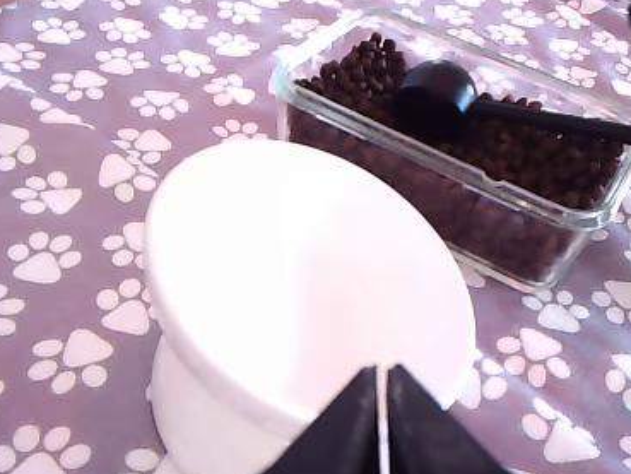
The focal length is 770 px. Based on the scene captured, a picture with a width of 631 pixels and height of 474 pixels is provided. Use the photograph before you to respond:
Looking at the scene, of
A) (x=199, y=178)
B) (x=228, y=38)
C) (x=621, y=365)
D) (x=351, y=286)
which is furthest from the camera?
(x=228, y=38)

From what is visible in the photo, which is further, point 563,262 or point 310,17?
point 310,17

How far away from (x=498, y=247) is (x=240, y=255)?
14.4 cm

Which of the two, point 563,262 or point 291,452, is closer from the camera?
point 291,452

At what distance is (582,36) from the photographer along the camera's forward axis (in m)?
0.614

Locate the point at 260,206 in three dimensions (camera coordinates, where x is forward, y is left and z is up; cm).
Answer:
(30.9, 2.2, 1.2)

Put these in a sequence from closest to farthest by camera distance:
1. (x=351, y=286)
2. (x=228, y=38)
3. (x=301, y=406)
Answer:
(x=301, y=406) → (x=351, y=286) → (x=228, y=38)

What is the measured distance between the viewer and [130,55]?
1.652ft

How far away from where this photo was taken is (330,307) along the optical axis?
31.1 cm

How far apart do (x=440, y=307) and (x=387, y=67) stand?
0.204 metres

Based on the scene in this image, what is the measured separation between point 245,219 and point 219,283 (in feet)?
0.117

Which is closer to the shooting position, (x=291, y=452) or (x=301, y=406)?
(x=291, y=452)

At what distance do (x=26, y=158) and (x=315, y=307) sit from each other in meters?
0.194

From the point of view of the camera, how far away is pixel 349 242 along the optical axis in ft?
1.060

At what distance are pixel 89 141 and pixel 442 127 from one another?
189 millimetres

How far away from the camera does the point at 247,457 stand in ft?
0.927

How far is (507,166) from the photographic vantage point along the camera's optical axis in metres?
0.410

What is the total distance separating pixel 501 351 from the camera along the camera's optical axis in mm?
359

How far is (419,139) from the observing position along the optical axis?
40.3 centimetres

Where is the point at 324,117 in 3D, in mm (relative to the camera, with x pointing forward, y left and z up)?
(380, -4, 59)

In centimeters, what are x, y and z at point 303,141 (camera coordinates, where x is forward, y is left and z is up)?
(41.0, 0.6, 5.1)

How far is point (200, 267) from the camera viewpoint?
26.9cm

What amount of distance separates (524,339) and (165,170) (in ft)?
0.684
